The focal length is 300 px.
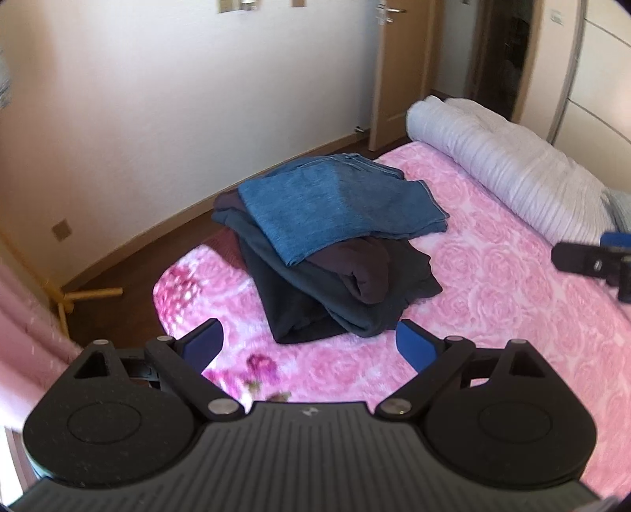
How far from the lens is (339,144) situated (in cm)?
153.8

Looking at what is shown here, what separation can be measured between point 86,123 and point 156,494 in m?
1.057

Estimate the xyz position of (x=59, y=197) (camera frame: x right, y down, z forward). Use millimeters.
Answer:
(-855, -216, 751)

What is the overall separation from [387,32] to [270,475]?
1.464 meters

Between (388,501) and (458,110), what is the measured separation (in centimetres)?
93.8

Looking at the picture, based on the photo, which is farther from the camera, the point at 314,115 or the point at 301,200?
the point at 314,115

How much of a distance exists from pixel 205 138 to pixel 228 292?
0.761 metres

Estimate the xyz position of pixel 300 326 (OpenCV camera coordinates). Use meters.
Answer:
(-0.011, 0.110, 0.487)

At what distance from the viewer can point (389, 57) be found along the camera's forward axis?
1114mm

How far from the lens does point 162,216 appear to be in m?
1.130

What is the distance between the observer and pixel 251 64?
3.138 ft

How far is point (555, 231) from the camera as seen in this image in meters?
0.527

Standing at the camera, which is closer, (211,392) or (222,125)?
(211,392)

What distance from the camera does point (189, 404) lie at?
65 millimetres

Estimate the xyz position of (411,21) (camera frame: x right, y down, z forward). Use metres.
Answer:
(0.495, -1.140, 1.023)

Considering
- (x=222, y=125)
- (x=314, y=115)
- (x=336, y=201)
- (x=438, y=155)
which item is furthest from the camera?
(x=314, y=115)

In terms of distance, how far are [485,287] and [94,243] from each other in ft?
4.166

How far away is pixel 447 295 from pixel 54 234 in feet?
4.032

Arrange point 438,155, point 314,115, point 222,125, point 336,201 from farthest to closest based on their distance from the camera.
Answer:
1. point 314,115
2. point 222,125
3. point 438,155
4. point 336,201

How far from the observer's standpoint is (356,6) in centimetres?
100.1

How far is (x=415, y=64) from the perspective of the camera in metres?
1.238

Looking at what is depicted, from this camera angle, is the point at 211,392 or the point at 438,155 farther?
the point at 438,155

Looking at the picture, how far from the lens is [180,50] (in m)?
0.749
